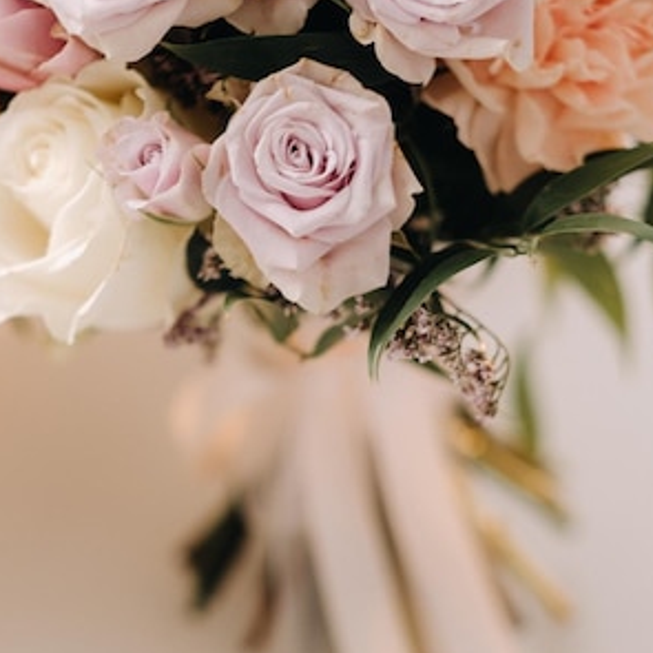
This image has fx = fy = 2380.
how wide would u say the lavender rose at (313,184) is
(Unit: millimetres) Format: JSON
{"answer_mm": 53}
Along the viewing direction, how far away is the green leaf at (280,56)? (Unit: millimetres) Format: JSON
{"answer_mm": 530}
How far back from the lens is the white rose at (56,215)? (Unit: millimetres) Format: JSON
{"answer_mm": 550}
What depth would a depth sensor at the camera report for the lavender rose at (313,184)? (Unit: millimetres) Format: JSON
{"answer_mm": 512}
